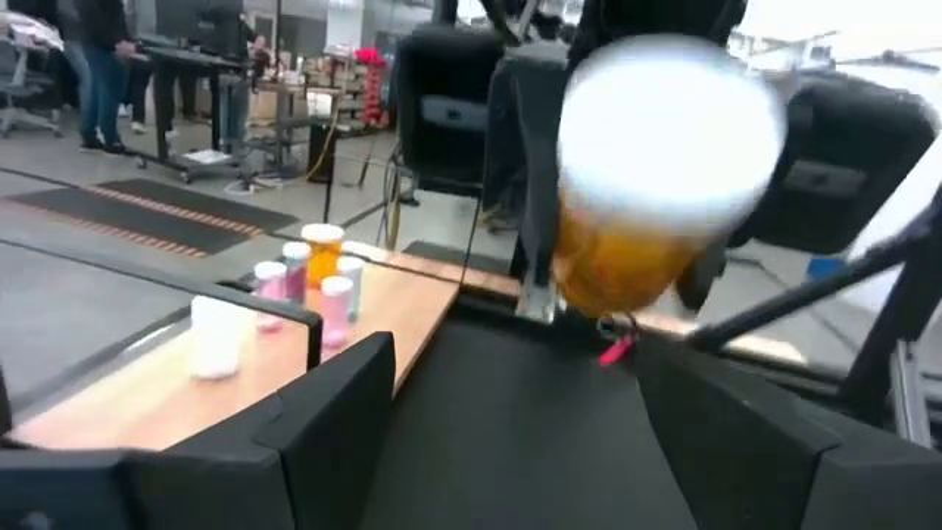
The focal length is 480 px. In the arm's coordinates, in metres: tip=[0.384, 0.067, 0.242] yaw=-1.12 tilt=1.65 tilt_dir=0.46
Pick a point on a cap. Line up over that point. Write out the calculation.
Cap: at (670, 125)
Going straight down, the gripper lands at: (519, 352)
Error right in the picture ≈ 0.021 m
Error up in the picture ≈ 0.001 m
Picture right, in the arm's axes = (cos(yaw), sin(yaw)) = (cos(-1.12), sin(-1.12)) = (0.436, -0.900)
Picture up, in the arm's axes = (-sin(yaw), cos(yaw)) = (0.900, 0.436)
Move = error right · picture right + error up · picture up = 0.021 · (0.436, -0.900) + 0.001 · (0.900, 0.436) = (0.010, -0.018) m
New position = tip + move = (0.384, 0.067) + (0.010, -0.018) = (0.394, 0.049) m
Distance to move = √(0.010² + (-0.018)²) = 0.021 m
Already lined up (within 0.02 m)? 0.021 ≥ 0.02, so no
